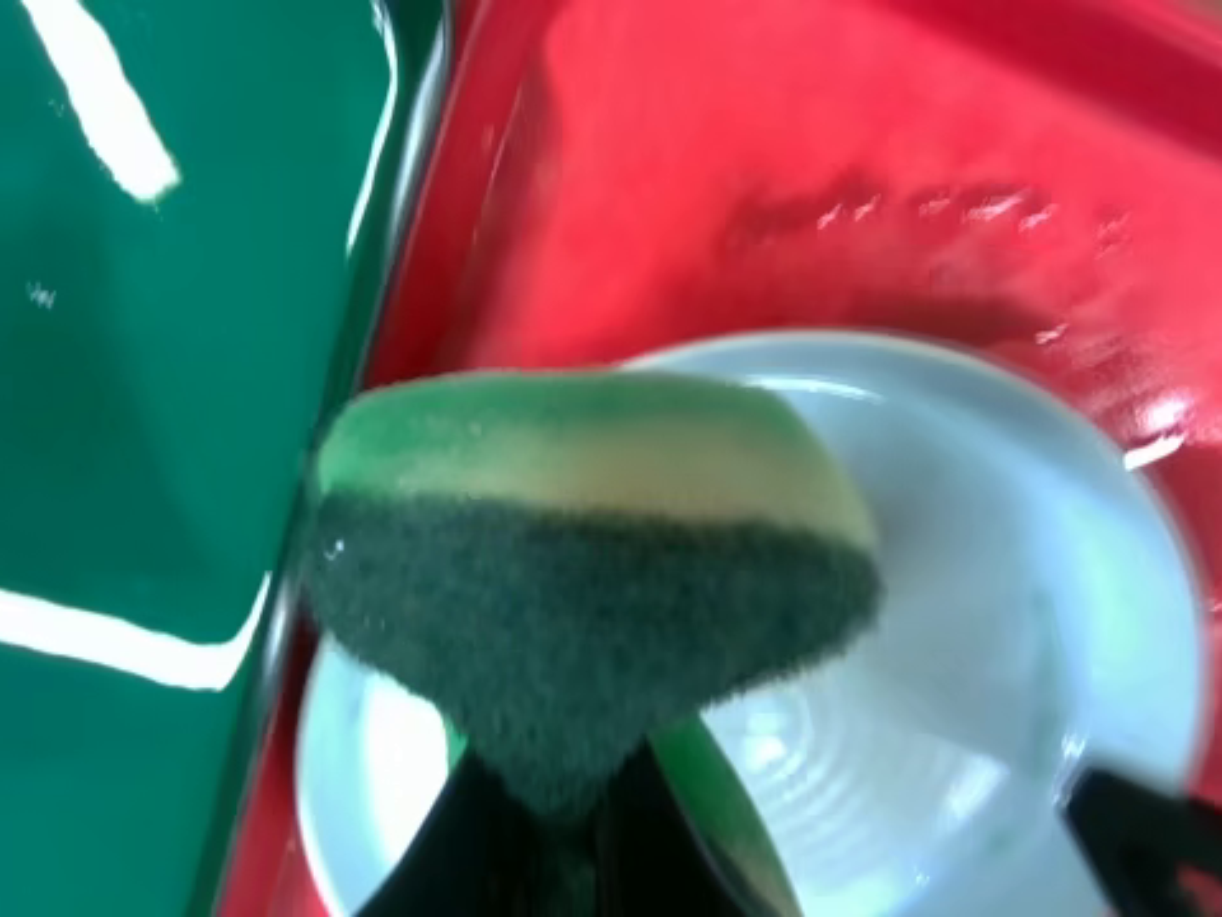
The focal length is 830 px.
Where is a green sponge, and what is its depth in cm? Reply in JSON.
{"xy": [594, 551], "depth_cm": 7.1}
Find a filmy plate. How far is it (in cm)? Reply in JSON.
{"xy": [1024, 676], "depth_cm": 18.3}
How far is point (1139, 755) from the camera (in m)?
0.18
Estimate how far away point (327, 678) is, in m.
0.17
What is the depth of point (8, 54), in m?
0.13
